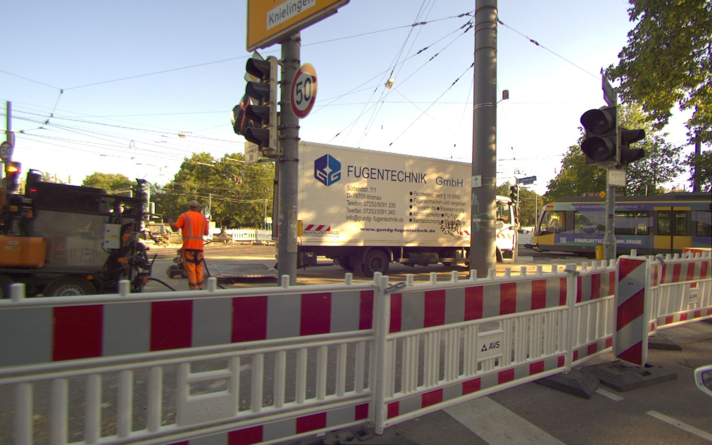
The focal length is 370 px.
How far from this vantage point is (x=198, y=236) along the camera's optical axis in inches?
274

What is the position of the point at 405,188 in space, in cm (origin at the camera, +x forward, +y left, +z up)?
(1045, -135, 100)

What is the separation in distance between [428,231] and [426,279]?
1.82 m

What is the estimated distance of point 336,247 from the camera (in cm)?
1040

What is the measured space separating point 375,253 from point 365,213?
1.18 meters

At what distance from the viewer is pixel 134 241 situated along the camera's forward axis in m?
6.33

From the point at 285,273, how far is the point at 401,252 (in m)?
6.72

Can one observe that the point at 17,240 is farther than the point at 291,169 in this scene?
Yes

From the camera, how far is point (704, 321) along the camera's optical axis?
558cm

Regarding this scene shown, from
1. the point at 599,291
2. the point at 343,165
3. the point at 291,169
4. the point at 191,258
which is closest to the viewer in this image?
the point at 599,291

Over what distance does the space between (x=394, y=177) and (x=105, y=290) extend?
7.11 m

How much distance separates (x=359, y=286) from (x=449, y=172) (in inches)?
188

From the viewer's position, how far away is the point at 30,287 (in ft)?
17.6

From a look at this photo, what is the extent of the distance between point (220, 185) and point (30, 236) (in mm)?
72517

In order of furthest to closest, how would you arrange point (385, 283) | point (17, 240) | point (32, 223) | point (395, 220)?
point (395, 220) → point (385, 283) → point (32, 223) → point (17, 240)

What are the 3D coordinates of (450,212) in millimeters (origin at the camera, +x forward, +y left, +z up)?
(11181, -2820, 382)

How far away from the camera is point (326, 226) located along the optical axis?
372 inches

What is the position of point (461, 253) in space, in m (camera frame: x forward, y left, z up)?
(11.62, -3.29, -0.87)

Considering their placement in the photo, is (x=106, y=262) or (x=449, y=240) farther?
(x=449, y=240)

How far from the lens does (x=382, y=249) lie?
1084 centimetres

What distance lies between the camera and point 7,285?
5.13 m

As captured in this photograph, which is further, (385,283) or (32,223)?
(385,283)

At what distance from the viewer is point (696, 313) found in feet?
17.6
